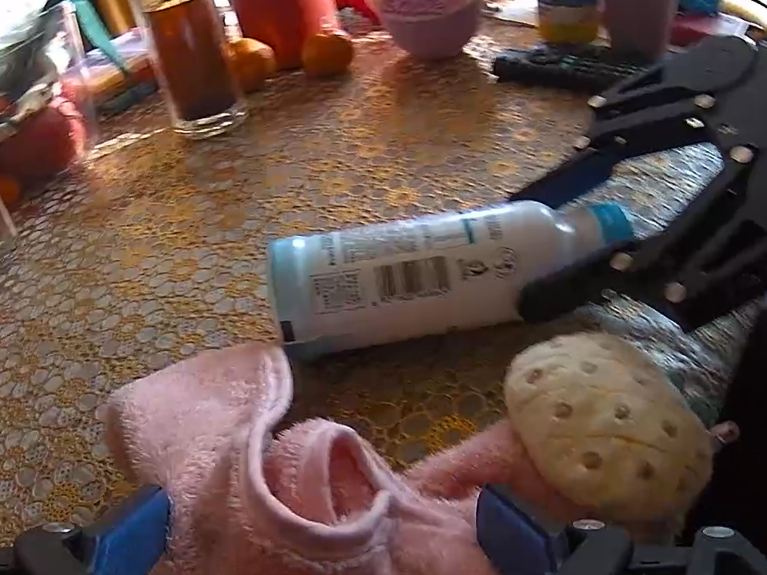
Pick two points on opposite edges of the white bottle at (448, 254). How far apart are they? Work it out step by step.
Actual size ≈ 4.8 cm
Edges: (442, 214), (460, 330)
Size in the image = √((460 − 442)² + (330 − 214)²) = 117 px
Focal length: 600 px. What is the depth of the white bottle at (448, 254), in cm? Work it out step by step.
Depth = focal length × actual size / size in the image = 600 × 4.8 / 117 = 24.6 cm
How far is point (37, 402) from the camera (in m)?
0.29
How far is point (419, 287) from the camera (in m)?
0.23
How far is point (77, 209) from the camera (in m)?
0.44
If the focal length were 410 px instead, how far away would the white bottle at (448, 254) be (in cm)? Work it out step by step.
Depth = focal length × actual size / size in the image = 410 × 4.8 / 117 = 16.8 cm
